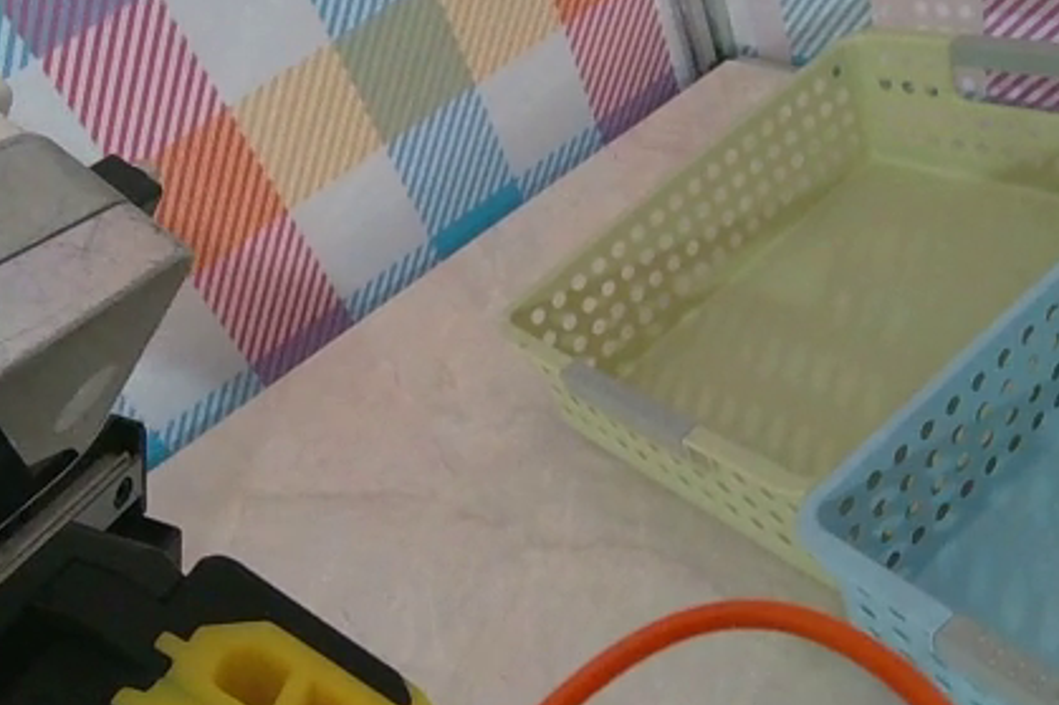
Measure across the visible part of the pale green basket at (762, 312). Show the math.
Real size ≈ 29.1 cm
Edges: (642, 472), (1017, 44)
Apparent size = √((1017 − 642)² + (472 − 44)²) = 569 px
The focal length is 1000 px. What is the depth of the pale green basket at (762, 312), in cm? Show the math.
Distance = focal length × real size / apparent size = 1000 × 29.1 / 569 = 51.1 cm
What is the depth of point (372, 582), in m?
0.525
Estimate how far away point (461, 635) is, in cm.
47.7
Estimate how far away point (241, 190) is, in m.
0.704
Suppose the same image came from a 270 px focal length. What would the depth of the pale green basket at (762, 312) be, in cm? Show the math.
Distance = focal length × real size / apparent size = 270 × 29.1 / 569 = 13.8 cm
